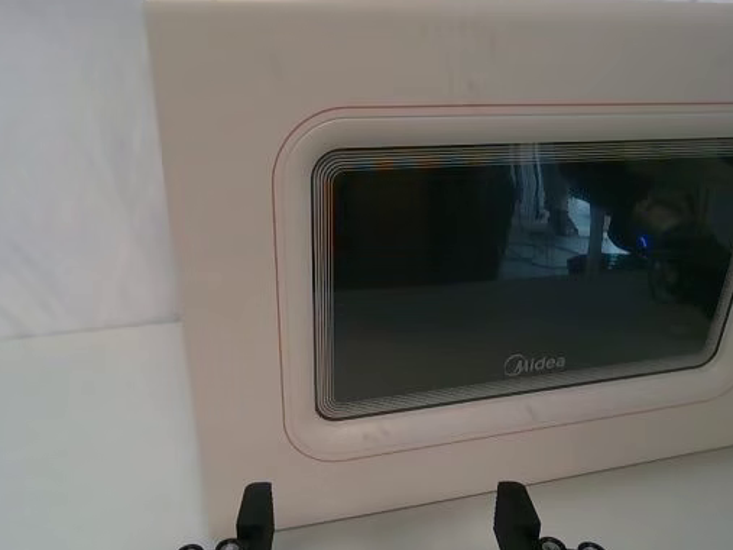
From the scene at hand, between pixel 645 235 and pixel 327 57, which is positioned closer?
pixel 327 57

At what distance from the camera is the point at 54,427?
0.37 meters

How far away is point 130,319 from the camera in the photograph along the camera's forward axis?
0.51 metres

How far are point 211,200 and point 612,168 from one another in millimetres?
171

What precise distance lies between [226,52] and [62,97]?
1.022ft

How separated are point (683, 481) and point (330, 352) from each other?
229 mm

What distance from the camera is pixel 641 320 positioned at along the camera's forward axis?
29.7 cm

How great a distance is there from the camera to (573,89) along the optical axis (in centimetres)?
22.9

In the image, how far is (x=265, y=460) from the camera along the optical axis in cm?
25.5

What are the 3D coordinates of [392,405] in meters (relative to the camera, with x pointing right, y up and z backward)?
(0.012, -0.063, -0.271)

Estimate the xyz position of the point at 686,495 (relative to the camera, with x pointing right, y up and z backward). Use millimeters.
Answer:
(179, -123, -317)

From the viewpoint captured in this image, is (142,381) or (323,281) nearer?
(323,281)

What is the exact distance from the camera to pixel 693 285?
0.30m

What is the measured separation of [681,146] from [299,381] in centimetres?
19.7

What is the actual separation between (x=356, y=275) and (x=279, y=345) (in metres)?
0.04

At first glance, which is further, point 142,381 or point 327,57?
point 142,381

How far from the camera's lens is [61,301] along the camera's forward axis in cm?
48.7

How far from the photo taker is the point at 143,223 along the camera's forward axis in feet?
1.60

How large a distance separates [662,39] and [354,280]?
0.506 ft

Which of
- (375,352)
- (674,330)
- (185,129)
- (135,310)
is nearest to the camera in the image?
(185,129)

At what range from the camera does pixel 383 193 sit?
0.23 meters

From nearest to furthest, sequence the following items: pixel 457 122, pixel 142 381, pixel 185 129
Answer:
1. pixel 185 129
2. pixel 457 122
3. pixel 142 381

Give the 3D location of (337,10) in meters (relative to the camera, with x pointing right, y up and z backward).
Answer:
(-0.010, 0.087, -0.194)
